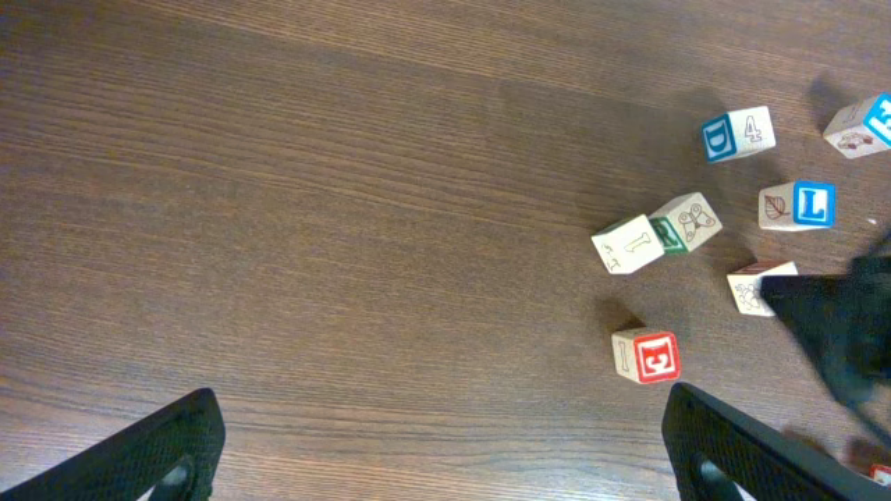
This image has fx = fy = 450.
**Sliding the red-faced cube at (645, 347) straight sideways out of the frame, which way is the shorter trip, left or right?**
Right

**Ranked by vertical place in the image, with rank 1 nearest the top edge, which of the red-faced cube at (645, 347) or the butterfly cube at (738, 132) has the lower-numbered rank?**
The butterfly cube

